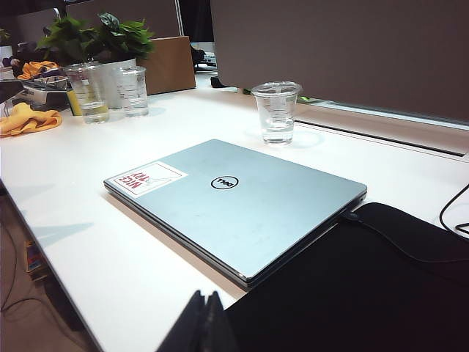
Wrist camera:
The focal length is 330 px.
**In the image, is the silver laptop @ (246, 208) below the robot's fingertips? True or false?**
false

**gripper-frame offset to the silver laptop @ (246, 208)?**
1.3 centimetres to the right, then 17.0 centimetres down, then 26.8 centimetres forward

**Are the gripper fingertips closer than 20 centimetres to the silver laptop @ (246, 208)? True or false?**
false

